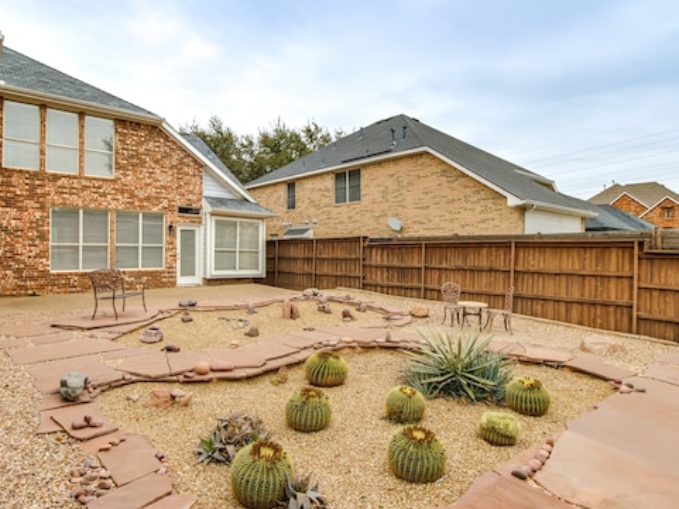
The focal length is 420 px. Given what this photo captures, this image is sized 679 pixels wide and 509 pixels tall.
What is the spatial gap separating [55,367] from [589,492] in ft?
17.1

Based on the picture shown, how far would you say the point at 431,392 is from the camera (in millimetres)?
4689

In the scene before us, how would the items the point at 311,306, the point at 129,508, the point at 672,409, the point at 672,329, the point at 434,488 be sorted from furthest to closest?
1. the point at 311,306
2. the point at 672,329
3. the point at 672,409
4. the point at 434,488
5. the point at 129,508

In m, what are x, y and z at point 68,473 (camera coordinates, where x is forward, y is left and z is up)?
(2.67, 1.70, -1.37)

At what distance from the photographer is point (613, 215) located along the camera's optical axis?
22.9 metres

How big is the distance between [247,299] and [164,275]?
14.0 ft

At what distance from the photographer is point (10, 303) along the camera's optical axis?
980 centimetres

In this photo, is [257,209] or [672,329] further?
[257,209]

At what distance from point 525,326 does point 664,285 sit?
2425mm

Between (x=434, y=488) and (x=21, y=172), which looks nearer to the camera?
(x=434, y=488)

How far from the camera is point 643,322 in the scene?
7867mm

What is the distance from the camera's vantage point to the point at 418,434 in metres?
2.96

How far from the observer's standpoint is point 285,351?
585 centimetres

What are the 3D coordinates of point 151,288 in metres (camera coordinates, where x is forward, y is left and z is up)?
(13.28, 5.90, -1.05)

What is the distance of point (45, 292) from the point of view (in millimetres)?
11337

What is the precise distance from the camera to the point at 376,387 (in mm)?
4968

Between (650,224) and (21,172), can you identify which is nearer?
(21,172)

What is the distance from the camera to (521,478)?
9.44ft

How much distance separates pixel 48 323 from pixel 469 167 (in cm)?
1261

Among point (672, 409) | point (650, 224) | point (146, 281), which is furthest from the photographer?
point (650, 224)

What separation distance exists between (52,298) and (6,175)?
3.44 metres

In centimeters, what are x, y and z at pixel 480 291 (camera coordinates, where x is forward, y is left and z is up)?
(1033, -341, -88)

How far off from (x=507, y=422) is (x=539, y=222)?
12068 mm
